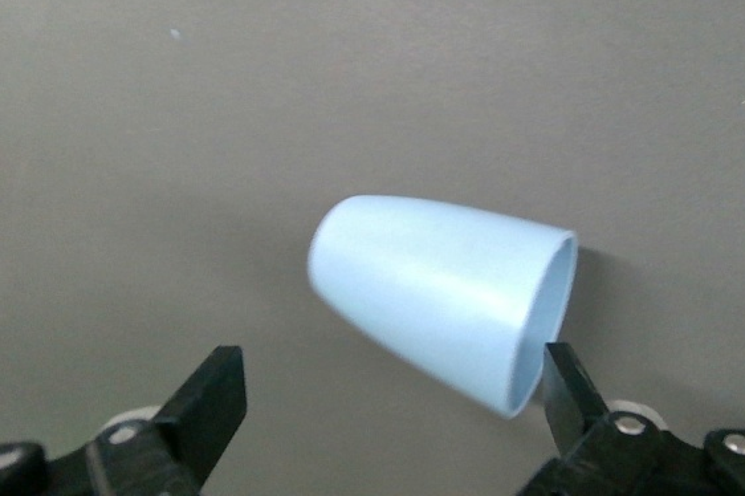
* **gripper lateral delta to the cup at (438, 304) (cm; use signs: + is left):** -1.4
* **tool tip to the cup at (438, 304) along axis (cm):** 2.8
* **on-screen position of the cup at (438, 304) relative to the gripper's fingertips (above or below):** above
